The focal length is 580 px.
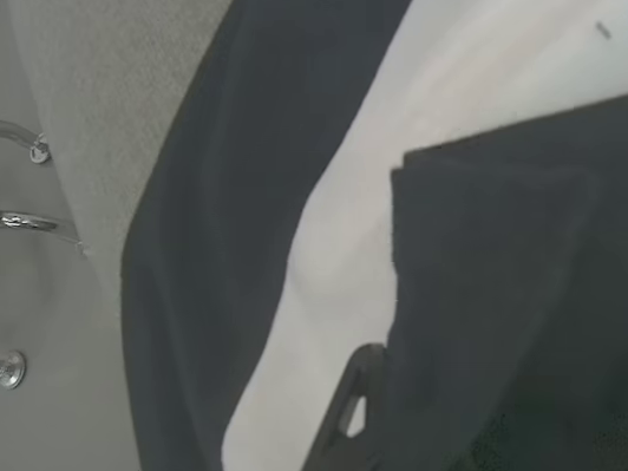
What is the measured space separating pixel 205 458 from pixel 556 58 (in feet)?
0.394

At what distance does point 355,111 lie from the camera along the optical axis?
0.148 m

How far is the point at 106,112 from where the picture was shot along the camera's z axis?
0.213 metres

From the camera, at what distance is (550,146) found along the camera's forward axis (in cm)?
11.1

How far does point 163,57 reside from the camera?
0.199 m

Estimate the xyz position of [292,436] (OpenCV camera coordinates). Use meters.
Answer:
(-0.005, 0.046, 0.131)

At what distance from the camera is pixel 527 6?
4.92 inches

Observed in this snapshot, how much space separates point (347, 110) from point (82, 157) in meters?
0.115

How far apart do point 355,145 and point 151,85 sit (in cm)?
8.9

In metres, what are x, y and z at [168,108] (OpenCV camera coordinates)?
(-0.045, -0.039, 0.193)

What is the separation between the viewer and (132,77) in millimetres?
206

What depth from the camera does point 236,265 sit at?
0.150 metres

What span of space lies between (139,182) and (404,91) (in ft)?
0.319

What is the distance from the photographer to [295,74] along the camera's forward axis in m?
0.158

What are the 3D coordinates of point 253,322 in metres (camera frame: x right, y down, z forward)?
(-0.015, 0.022, 0.145)

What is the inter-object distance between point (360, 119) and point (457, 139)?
0.028 meters

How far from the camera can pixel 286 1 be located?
0.537 feet
